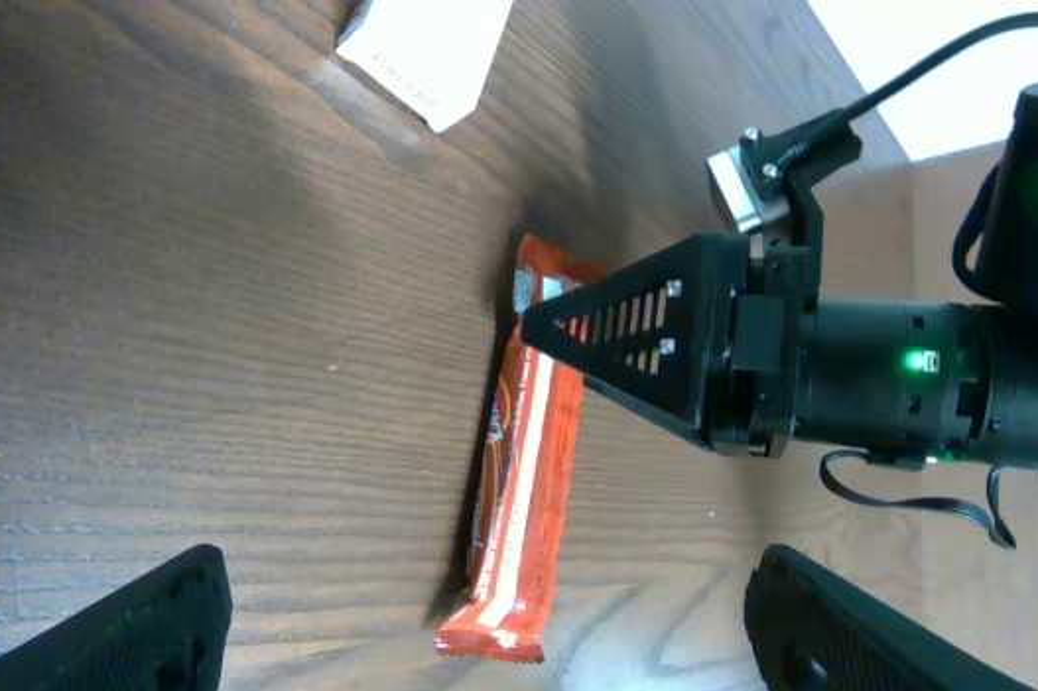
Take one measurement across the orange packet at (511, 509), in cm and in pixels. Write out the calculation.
Actual size ≈ 18.0 cm
Edge pixels: (487, 658), (555, 248)
Size in the image = √((555 - 487)² + (658 - 248)²) = 416 px
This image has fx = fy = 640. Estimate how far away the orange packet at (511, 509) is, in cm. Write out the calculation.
Distance from the camera = focal length · actual size / size in the image = 640 · 18.0 / 416 = 27.7 cm
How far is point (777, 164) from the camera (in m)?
0.249
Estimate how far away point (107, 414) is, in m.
0.177
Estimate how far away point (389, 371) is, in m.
0.246
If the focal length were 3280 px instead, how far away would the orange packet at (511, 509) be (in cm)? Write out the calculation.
Distance from the camera = focal length · actual size / size in the image = 3280 · 18.0 / 416 = 141.9 cm
